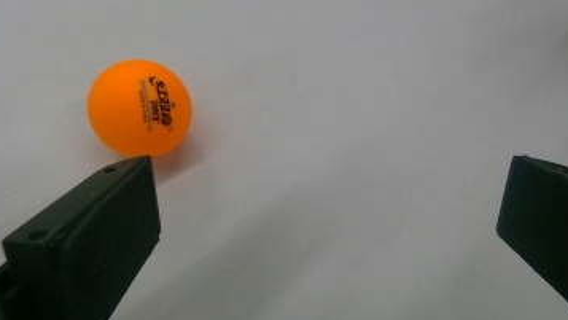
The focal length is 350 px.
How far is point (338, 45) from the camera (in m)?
0.208
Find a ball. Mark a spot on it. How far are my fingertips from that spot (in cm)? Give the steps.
Where the fingertips would meet: at (322, 168), depth ≈ 11.2 cm
Ball: at (140, 109), depth ≈ 12.6 cm
Ahead = object depth - fingertip depth = 12.6 - 11.2 = 1.4 cm
Right of the fingertips ≈ -6.5 cm
Down from the fingertips ≈ -2.2 cm
Straight-line distance = √(ahead² + right² + down²) = √(1.4² + (-6.5)² + (-2.2)²) = 7.0 cm
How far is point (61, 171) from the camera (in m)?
0.147
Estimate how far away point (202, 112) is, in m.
0.171
